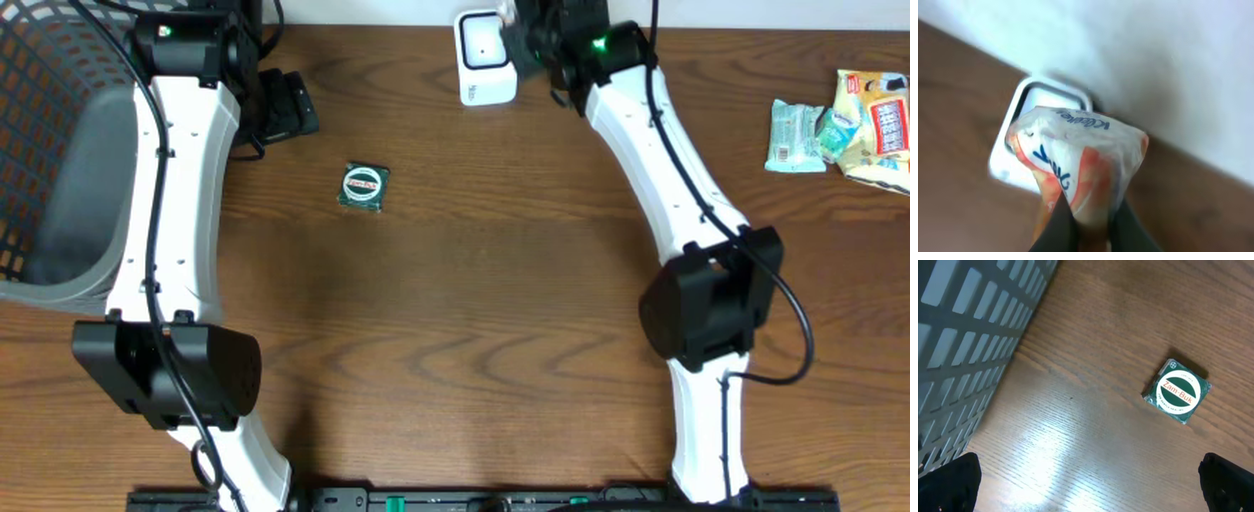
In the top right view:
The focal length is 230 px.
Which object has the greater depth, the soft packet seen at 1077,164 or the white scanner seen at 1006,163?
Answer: the white scanner
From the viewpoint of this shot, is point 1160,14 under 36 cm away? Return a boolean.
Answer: true
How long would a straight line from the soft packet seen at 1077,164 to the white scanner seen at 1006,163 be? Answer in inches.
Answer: 7.5 in
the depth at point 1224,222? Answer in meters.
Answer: 0.344 m
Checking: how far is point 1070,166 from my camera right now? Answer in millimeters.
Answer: 76 mm
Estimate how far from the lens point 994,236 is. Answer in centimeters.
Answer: 26.9 cm
